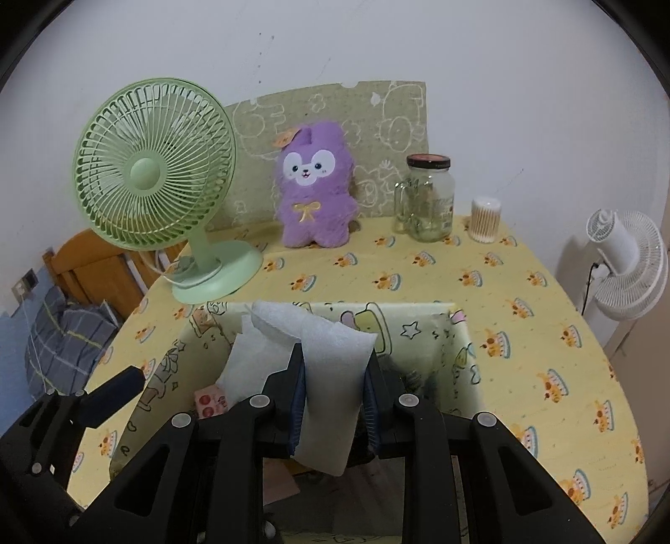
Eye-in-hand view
range to the folded white foam sheet located at <336, 369>: 10.4 centimetres
the spot at <464, 254> depth estimate: 36.9 centimetres
the spot at <525, 281> observed depth: 29.8 centimetres
